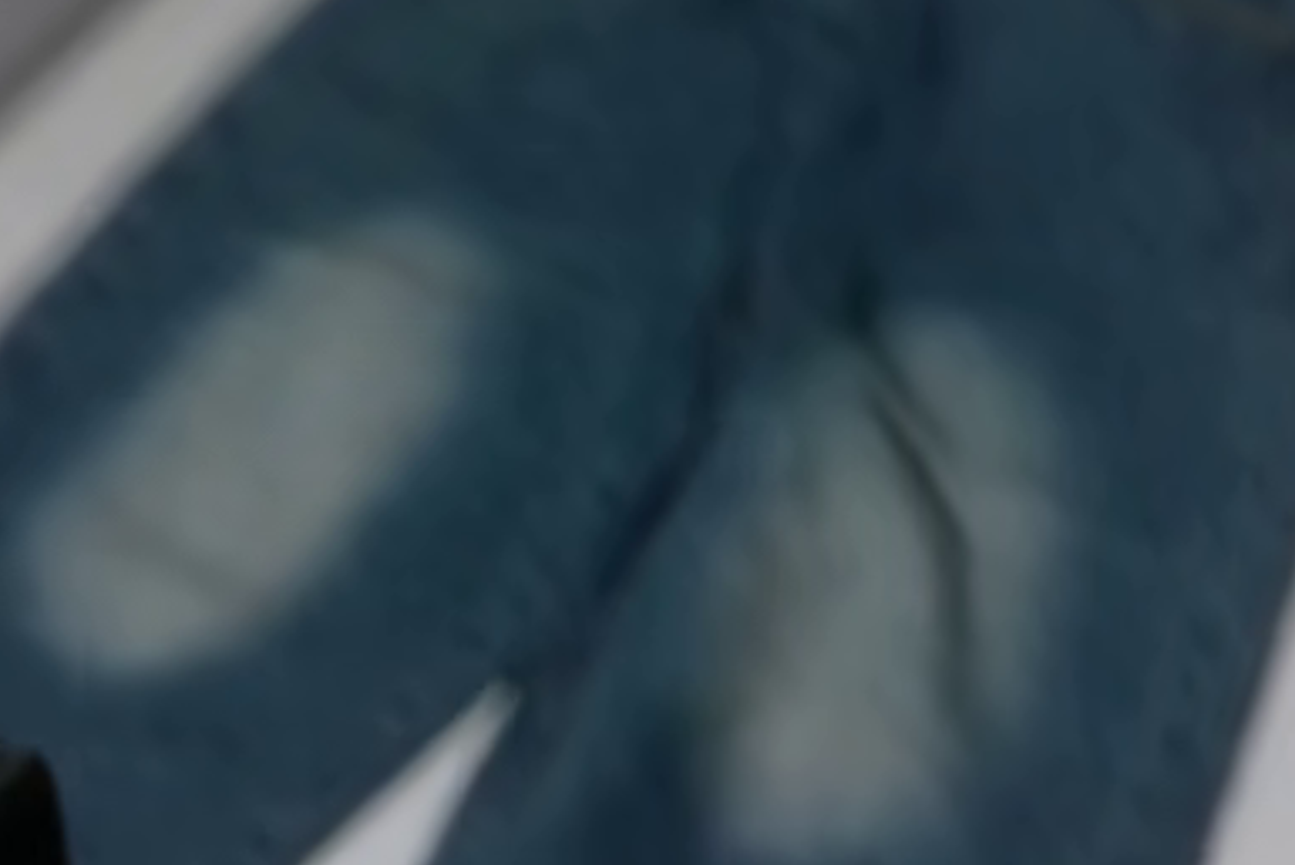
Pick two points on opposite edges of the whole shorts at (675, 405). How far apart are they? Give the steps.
Real size ~ 31.8 cm
Edges: (116, 211), (1276, 614)
Apparent size = sqrt((1276 - 116)**2 + (614 - 211)**2) = 1228 px
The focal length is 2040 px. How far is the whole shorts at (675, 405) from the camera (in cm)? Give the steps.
Depth = focal length * real size / apparent size = 2040 * 31.8 / 1228 = 52.8 cm
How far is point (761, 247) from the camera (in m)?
0.53
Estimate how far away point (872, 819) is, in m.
0.46
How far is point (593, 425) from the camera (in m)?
0.51
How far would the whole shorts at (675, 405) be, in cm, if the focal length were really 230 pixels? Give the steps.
Depth = focal length * real size / apparent size = 230 * 31.8 / 1228 = 6.0 cm
